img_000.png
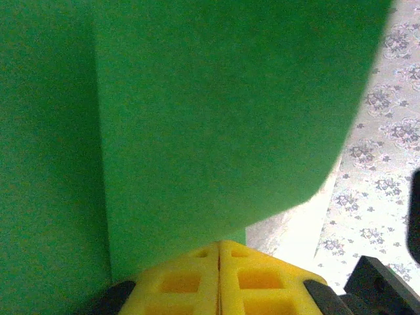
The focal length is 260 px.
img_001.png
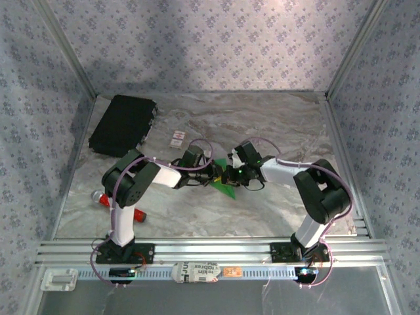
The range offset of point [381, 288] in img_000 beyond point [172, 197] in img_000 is five centimetres.
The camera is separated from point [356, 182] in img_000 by fifty-eight centimetres.
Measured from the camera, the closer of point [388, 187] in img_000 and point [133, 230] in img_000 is point [133, 230] in img_000.
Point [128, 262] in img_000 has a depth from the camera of seven centimetres.
